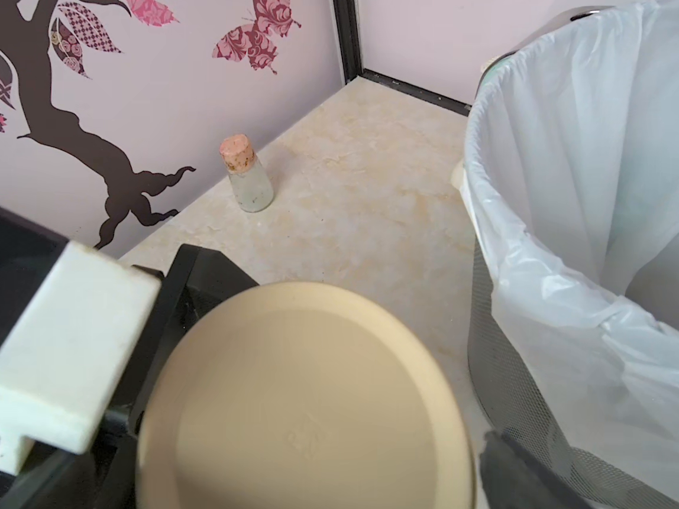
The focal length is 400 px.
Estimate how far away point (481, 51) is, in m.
0.623
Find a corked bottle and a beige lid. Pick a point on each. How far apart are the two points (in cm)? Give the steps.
Corked bottle: at (248, 177), depth ≈ 61.4 cm
Beige lid: at (307, 472), depth ≈ 9.6 cm
Gap across the image ≈ 15.0 cm
Depth gap = 61.4 - 9.6 = 51.8 cm
Total distance = √(gap across the image² + depth gap²) = √(15.0² + 51.8²) = 53.9 cm
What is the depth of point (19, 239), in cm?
8.1
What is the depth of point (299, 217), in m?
0.625
